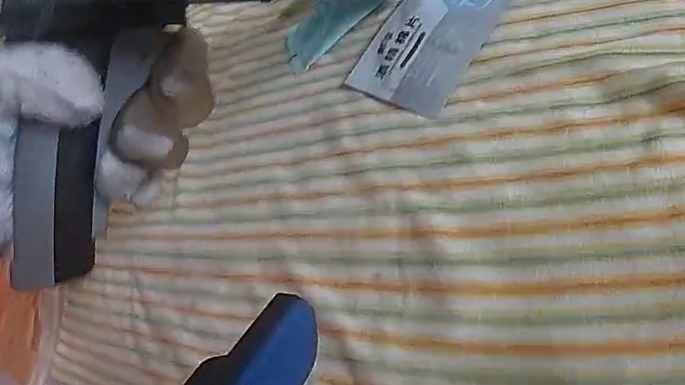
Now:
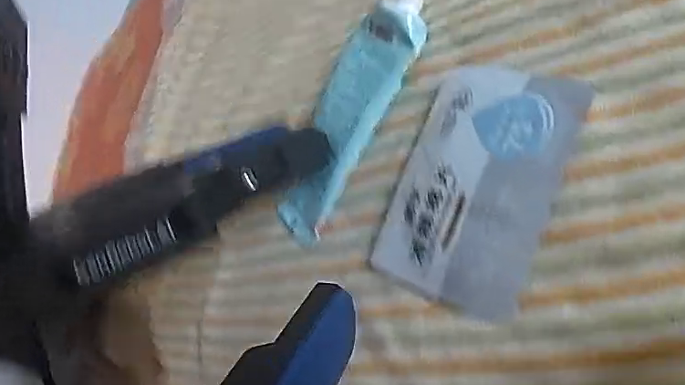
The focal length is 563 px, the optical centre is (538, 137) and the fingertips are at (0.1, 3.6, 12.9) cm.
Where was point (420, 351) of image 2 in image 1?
[366, 138]
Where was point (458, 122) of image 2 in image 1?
out of view
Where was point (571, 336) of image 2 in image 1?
[479, 120]
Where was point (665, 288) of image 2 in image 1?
[552, 89]
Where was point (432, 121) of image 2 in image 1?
out of view
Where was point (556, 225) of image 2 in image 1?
[484, 53]
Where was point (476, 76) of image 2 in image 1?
out of view
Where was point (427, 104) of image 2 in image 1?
out of view
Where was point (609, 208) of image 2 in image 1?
[524, 42]
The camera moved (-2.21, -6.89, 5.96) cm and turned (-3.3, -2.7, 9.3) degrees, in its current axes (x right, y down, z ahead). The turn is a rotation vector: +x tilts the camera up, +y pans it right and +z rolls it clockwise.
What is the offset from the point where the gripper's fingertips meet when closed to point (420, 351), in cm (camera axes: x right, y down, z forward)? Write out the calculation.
In image 1: (366, 138)
Lens distortion: large, but it has little effect on this depth
With the camera's turn undone = (366, 138) rotated by (3.3, 2.7, -9.3) degrees = (394, 131)
Parallax in y = 131 - 351 = -220 px
Pixels from centre = 131 - 137 = -6 px
Depth = (focal length · move down - pixels from centre · move ahead) / parallax = (563 · (-6.89) - (-6) · 5.96) / (-220) = (-3879.07 - (-35.76)) / (-220) = -3843.31 / (-220) = 17.5 cm
Right of the camera ≈ -3.9 cm
Down from the camera ≈ 7.1 cm
Offset = (right, down, depth) - fingertips = (-3.9, 7.1, 17.5) - (0.1, 3.6, 12.9) = (-4.0, 3.5, 4.6) cm
Would closing now pinch that exact spot? no
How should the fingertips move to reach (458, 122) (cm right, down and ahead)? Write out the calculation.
In image 1: out of view, so can't triangulate
Depth ≈ 19.1 cm
Right of the camera = (x - centre x) · depth / focal length = (458 - 538) · 19.1 / 563 = -2.7 cm
Down from the camera = (y - centre y) · depth / focal length = (122 - 137) · 19.1 / 563 = -0.5 cm
Offset = (right, down, depth) - fingertips = (-2.7, -0.5, 19.1) - (0.1, 3.6, 12.9) = (-2.8, -4.1, 6.2) cm
Would closing now pinch that exact spot? no
